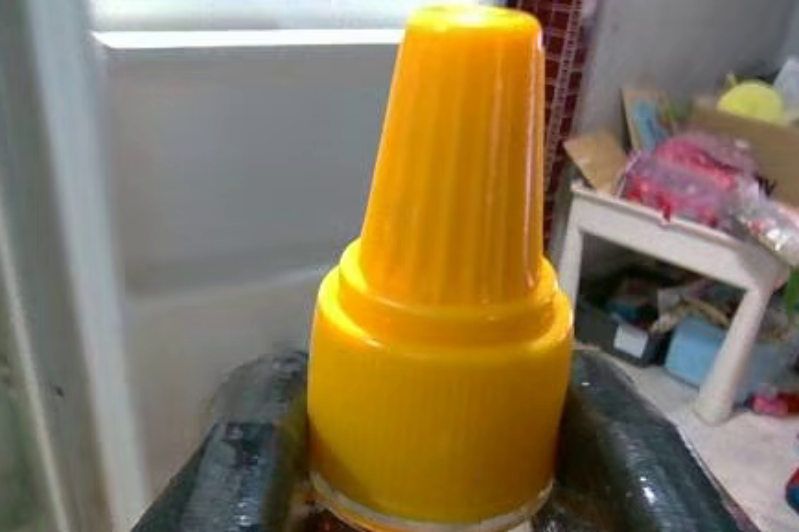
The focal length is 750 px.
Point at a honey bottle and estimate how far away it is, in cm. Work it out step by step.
Pixel: (437, 462)
Edge pixels: (308, 396), (562, 407)
Size in pixels = √((562 - 308)² + (407 - 396)²) = 254 px
Real size ≈ 2.7 cm
Distance from the camera = focal length · real size / size in pixels = 750 · 2.7 / 254 = 8.0 cm
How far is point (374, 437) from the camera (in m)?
0.074
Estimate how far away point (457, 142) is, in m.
0.065
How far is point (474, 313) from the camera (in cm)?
6.8
